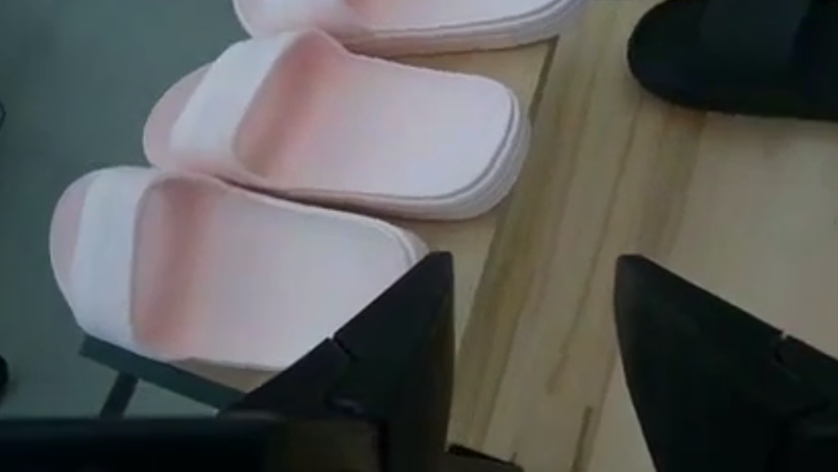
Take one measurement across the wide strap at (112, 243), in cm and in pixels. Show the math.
Actual span ≈ 8.5 cm
Edges: (100, 339), (122, 168)
Span in pixels = √((122 − 100)² + (339 − 168)²) = 172 px
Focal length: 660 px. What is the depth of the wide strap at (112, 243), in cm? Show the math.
Distance from the camera = focal length × actual span ÷ span in pixels = 660 × 8.5 ÷ 172 = 32.6 cm
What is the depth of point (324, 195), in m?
0.338
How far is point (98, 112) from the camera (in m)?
2.065
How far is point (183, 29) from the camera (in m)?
2.113
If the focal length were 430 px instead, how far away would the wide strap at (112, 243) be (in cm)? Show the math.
Distance from the camera = focal length × actual span ÷ span in pixels = 430 × 8.5 ÷ 172 = 21.2 cm
